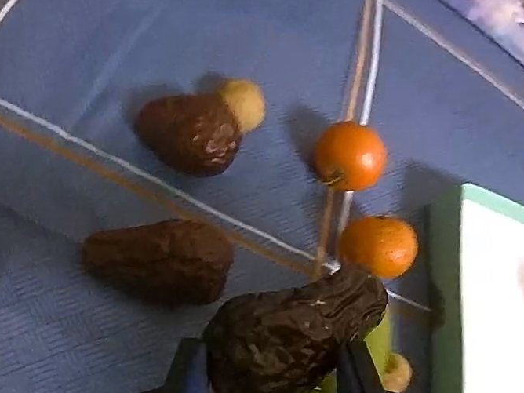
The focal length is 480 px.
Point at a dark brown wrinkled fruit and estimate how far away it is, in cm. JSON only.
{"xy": [274, 347], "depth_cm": 12.0}
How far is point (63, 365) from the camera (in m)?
0.16
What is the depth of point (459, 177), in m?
0.30
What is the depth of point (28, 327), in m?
0.16
